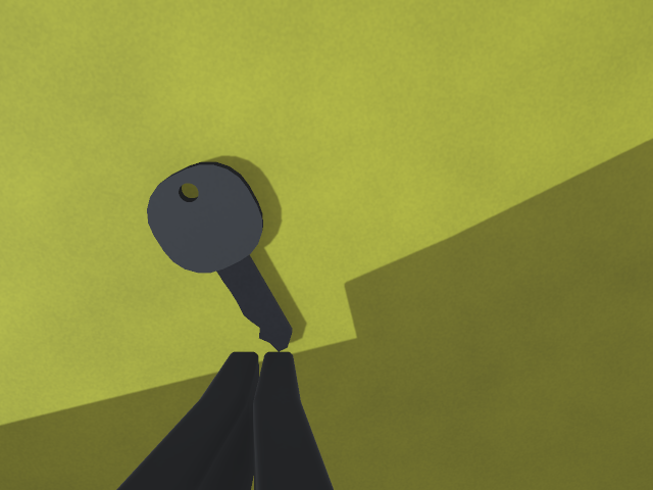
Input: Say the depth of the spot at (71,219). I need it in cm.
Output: 11.3 cm
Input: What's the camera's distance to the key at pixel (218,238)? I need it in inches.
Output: 4.4 in
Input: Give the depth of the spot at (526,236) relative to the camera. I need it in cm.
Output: 12.0 cm
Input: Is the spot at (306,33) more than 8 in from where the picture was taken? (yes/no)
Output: no
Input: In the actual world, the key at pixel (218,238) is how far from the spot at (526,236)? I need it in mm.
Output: 68 mm
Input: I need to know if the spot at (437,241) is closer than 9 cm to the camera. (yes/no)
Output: no
